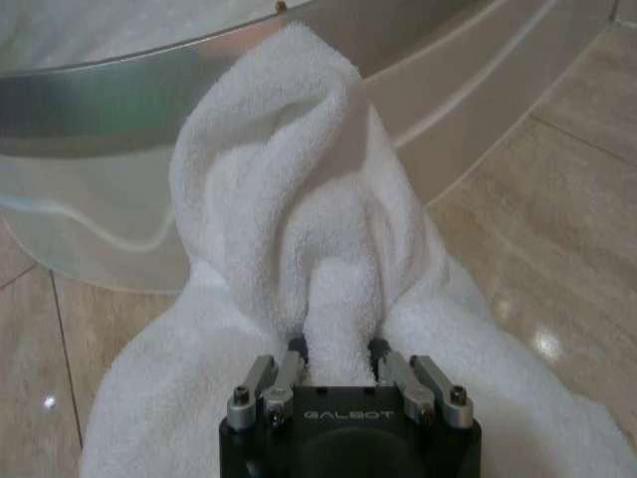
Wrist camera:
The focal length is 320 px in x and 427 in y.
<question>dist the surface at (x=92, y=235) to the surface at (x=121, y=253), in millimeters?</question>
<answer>32 millimeters</answer>
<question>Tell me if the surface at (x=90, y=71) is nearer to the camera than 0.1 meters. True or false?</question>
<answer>false</answer>
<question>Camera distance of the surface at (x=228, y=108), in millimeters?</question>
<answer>198 millimeters</answer>
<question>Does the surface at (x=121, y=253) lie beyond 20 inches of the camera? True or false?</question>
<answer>false</answer>
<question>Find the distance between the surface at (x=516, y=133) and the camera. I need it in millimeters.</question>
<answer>402 millimeters</answer>
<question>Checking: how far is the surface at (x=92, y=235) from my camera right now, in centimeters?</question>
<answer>33.2 centimeters</answer>
